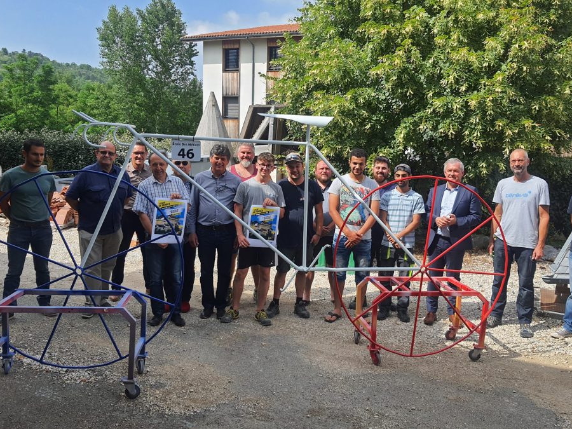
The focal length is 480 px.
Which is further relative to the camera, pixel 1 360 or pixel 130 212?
pixel 130 212

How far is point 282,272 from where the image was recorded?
5.26 metres

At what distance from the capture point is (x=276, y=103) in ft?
39.6

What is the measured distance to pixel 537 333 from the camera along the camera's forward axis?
16.2 ft

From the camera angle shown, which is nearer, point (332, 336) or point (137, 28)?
point (332, 336)

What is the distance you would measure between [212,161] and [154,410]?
2435 mm

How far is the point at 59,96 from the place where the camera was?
40.7m

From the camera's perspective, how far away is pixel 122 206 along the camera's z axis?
203 inches

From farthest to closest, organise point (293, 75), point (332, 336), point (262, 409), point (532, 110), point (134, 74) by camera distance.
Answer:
point (134, 74) → point (293, 75) → point (532, 110) → point (332, 336) → point (262, 409)

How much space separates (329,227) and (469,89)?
439 centimetres

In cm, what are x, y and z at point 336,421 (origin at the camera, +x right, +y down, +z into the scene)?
(33, 135, 311)

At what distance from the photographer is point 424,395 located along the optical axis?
3510 mm

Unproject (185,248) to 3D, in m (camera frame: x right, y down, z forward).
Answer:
(-1.06, 0.36, 5.08)

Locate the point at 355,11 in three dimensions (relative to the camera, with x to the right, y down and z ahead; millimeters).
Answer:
(1422, -4138, 9670)

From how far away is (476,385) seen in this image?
371 centimetres

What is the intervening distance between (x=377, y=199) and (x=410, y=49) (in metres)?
4.66

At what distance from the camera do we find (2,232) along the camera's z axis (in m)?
10.2

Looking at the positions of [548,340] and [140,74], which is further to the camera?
[140,74]

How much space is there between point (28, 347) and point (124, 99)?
3888 centimetres

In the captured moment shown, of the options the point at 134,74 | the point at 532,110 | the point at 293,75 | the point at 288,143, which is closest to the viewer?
the point at 288,143

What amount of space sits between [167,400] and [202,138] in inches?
74.9

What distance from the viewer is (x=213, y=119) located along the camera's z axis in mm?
12365

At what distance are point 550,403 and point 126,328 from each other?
3752 millimetres
